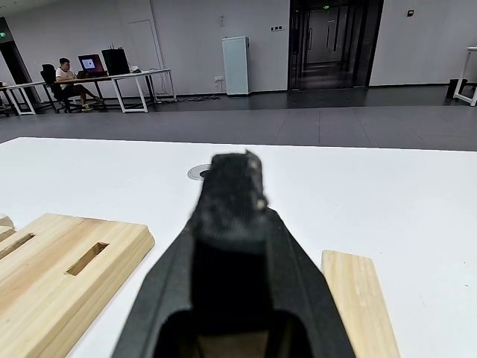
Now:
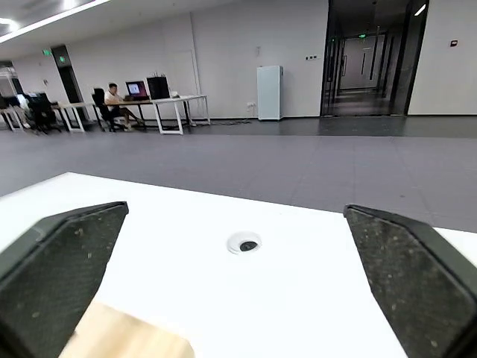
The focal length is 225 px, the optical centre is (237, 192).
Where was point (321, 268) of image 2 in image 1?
[274, 178]
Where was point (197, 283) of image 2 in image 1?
[158, 198]
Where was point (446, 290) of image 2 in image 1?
on the gripper
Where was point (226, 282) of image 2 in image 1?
[186, 195]
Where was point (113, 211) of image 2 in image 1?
on the gripper
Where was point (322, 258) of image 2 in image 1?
[275, 172]
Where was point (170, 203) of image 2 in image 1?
[131, 149]
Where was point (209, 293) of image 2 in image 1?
[171, 203]
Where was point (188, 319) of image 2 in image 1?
[150, 221]
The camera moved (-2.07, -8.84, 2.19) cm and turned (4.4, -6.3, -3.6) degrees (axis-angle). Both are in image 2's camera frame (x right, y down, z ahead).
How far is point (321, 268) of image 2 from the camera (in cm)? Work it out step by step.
In image 1: (274, 178)
Lens distortion: small
Without the rotation = (274, 178) rotated by (-4.4, 6.3, 3.6) degrees = (300, 198)
Parallax in y = 198 - 268 = -70 px
Pixels from centre = 198 - 192 = 6 px
Depth = (focal length * move down - pixels from centre * move ahead) / parallax = (225 * (-8.84) - 6 * 2.19) / (-70) = (-1989 - 13.14) / (-70) = -2002.14 / (-70) = 28.6 cm
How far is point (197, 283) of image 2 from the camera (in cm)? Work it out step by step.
In image 1: (158, 198)
Lens distortion: small
Without the rotation = (158, 198) rotated by (-4.4, 6.3, 3.6) degrees = (184, 211)
Parallax in y = 211 - 283 = -72 px
Pixels from centre = 211 - 192 = 19 px
Depth = (focal length * move down - pixels from centre * move ahead) / parallax = (225 * (-8.84) - 19 * 2.19) / (-72) = (-1989 - 41.61) / (-72) = -2030.61 / (-72) = 28.2 cm
